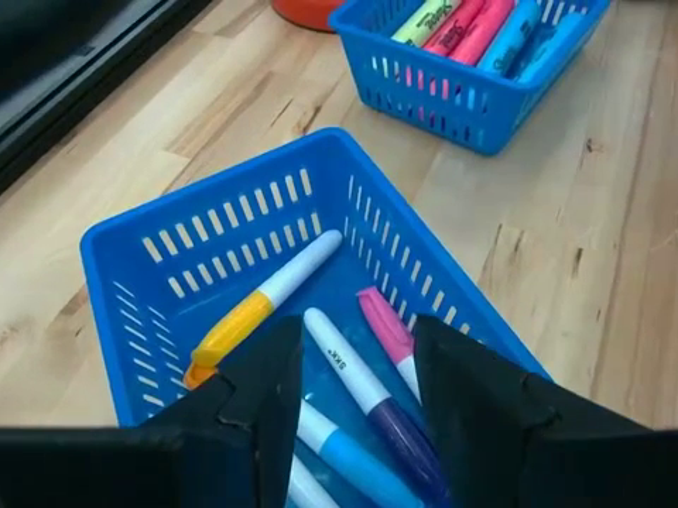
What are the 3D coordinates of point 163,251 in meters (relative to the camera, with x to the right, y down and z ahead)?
(-0.073, -0.001, 0.185)

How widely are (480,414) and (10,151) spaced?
0.301m

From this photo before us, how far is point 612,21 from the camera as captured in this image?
1.023 feet

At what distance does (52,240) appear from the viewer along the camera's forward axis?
240 mm

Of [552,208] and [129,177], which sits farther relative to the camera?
[129,177]

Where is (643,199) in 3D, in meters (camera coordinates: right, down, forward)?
(0.149, -0.027, 0.229)

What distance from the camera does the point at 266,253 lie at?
0.719 ft

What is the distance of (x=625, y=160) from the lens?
0.800 ft

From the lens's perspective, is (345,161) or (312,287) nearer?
(345,161)

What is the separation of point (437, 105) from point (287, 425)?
0.668ft

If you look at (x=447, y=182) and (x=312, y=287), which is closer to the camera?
(x=312, y=287)

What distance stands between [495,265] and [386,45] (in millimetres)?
122

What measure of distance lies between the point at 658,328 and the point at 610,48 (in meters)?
0.196

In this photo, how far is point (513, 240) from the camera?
8.67 inches

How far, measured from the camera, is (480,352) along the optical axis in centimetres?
8.5

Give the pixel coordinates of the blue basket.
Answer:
(170, 254)

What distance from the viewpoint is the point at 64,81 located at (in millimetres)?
294

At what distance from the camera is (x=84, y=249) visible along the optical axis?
16.1 centimetres
